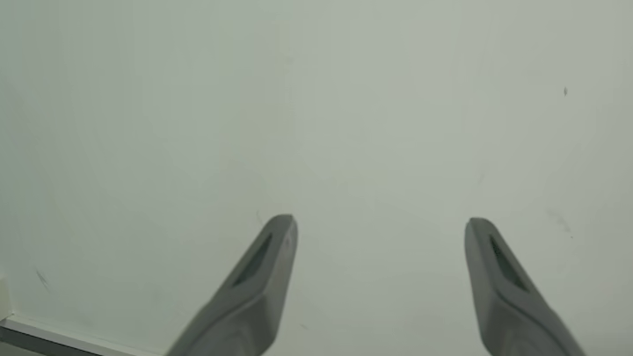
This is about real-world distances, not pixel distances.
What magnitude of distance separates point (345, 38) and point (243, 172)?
0.820ft

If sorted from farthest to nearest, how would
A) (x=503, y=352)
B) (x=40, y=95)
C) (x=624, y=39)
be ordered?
(x=40, y=95) → (x=624, y=39) → (x=503, y=352)

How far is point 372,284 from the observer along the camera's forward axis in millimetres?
633

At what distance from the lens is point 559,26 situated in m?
0.463

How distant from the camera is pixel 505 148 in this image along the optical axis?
51.6 cm

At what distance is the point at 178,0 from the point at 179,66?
89 mm

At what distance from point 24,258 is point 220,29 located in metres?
0.620

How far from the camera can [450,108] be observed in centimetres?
53.2

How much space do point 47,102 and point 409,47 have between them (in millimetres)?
608

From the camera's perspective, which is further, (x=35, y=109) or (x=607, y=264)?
(x=35, y=109)

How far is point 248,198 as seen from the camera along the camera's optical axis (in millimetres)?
676

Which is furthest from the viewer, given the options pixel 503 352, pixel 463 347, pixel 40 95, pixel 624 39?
pixel 40 95

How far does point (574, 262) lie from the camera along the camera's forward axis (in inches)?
20.18

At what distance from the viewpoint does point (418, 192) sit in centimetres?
57.4

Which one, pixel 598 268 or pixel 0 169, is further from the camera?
pixel 0 169

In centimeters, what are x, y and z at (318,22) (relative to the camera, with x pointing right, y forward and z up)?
(0.3, 57.4, 20.2)

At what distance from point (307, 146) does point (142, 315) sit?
1.529 ft

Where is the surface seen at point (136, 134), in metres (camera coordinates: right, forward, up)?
(-0.280, 0.724, 0.066)

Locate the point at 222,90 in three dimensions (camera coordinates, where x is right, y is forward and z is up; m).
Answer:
(-0.133, 0.650, 0.124)

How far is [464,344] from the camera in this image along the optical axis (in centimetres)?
59.9

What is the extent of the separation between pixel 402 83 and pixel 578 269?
0.339m

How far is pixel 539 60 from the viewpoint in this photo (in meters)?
0.479

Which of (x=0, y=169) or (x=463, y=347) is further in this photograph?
(x=0, y=169)
